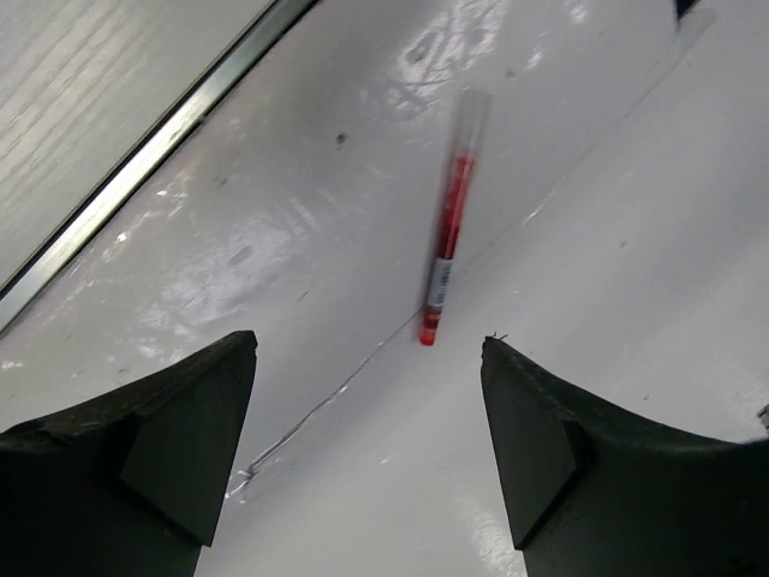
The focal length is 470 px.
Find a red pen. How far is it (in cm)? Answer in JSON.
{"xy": [476, 101], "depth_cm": 22.2}
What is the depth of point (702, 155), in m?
0.287
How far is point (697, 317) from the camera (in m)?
0.355
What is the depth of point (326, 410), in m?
0.283
